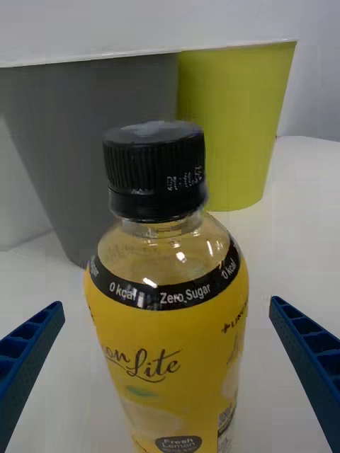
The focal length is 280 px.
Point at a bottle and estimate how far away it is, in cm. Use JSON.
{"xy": [168, 301], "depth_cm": 8.1}
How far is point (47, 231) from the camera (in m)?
0.443
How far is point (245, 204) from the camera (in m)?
0.461
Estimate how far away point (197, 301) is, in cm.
8.2
